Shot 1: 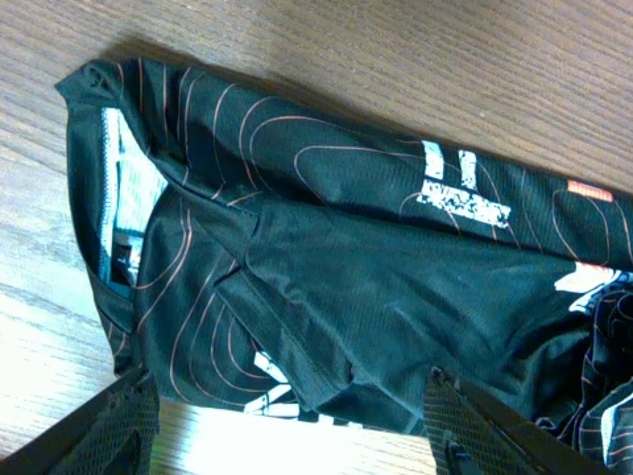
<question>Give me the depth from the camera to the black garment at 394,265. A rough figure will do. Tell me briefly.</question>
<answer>22 centimetres from the camera.</answer>
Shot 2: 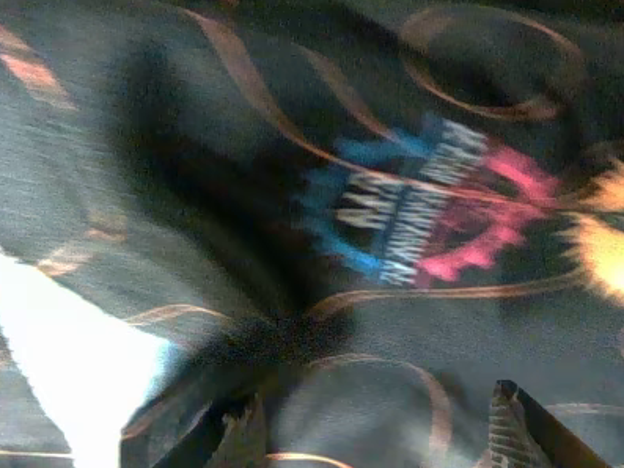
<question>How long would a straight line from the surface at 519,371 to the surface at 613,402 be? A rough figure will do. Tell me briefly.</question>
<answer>Around 3 centimetres, point to point.</answer>
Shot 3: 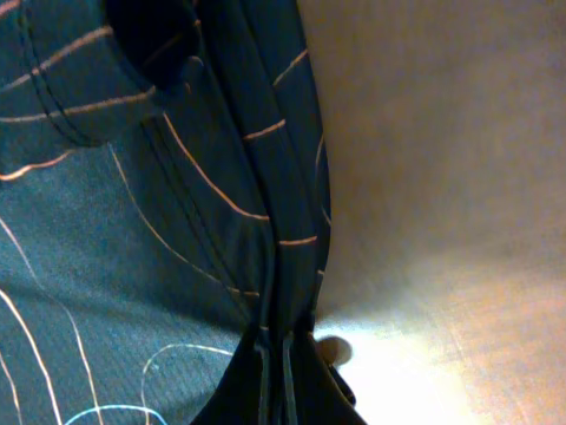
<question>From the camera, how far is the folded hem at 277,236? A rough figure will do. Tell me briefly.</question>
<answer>Roughly 8 centimetres from the viewpoint.</answer>
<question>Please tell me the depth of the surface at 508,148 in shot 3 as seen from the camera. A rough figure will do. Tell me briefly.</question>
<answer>Around 8 centimetres.</answer>
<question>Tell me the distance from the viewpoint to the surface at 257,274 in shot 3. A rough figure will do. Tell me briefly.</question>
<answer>I'd say 9 centimetres.</answer>
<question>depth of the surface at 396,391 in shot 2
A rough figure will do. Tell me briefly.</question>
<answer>That's 11 centimetres.</answer>
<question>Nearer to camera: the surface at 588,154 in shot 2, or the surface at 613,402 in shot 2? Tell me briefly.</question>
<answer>The surface at 588,154 in shot 2, it seems.</answer>
